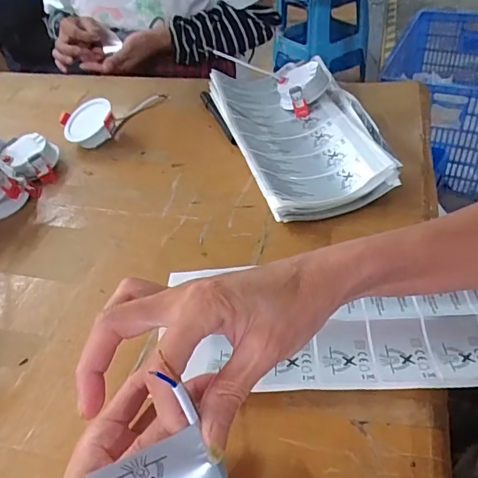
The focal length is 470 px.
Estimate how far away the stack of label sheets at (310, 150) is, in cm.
57.2
